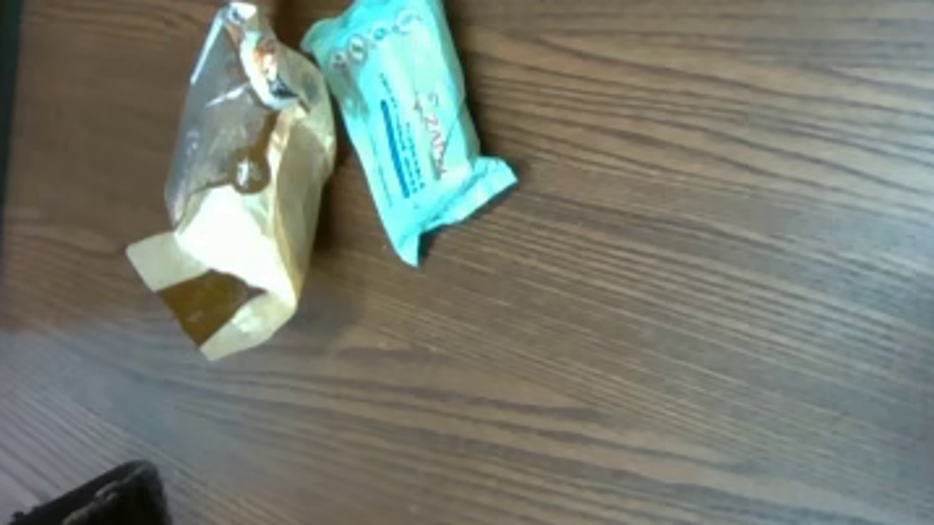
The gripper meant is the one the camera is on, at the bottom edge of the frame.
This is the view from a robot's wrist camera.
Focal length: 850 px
How much more must the gripper move forward for its fingers to be level with the teal packet at <382, 48>?
0.326 m.
How far off are the gripper fingertips from the brown packet at <225, 267>?
0.363 m.
sideways offset the teal packet at <382, 48> vs gripper
Left 0.094 m.
